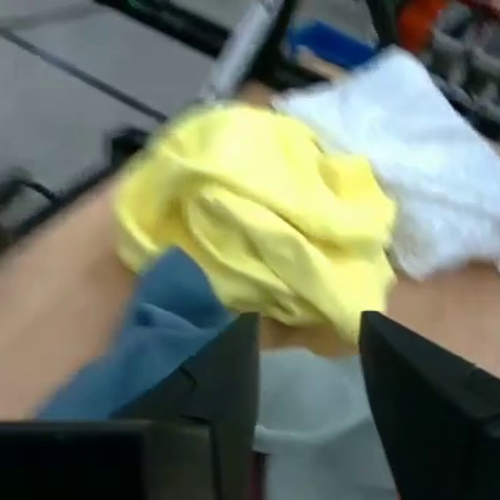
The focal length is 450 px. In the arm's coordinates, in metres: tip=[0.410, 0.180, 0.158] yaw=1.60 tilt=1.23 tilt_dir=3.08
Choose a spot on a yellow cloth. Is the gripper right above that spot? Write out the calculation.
Yellow cloth: at (263, 221)
Going straight down, the gripper lands: below the picture
Error right in the picture ~ 0.009 m
Error up in the picture ~ 0.146 m
Picture right, in the arm's axes = (cos(yaw), sin(yaw)) = (cos(1.60), sin(1.60)) = (-0.029, 1.000)
Picture up, in the arm's axes = (-sin(yaw), cos(yaw)) = (-1.000, -0.029)
Move = error right * picture right + error up * picture up = 0.009 * (-0.029, 1.000) + 0.146 * (-1.000, -0.029) = (-0.146, 0.005) m
Goal = tip + move = (0.410, 0.180) + (-0.146, 0.005) = (0.264, 0.185) m
Distance to move = sqrt((-0.146)**2 + 0.005**2) = 0.146 m
Lined up (within 0.02 m)? 0.146 >= 0.02, so no
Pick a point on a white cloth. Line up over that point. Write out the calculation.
White cloth: at (428, 165)
Going straight down, the gripper lands: below the picture
Error right in the picture ~ 0.161 m
Error up in the picture ~ 0.285 m
Picture right, in the arm's axes = (cos(yaw), sin(yaw)) = (cos(1.60), sin(1.60)) = (-0.029, 1.000)
Picture up, in the arm's axes = (-sin(yaw), cos(yaw)) = (-1.000, -0.029)
Move = error right * picture right + error up * picture up = 0.161 * (-0.029, 1.000) + 0.285 * (-1.000, -0.029) = (-0.290, 0.153) m
Goal = tip + move = (0.410, 0.180) + (-0.290, 0.153) = (0.120, 0.333) m
Distance to move = sqrt((-0.290)**2 + 0.153**2) = 0.328 m
Lined up already (within 0.02 m)? 0.328 >= 0.02, so no
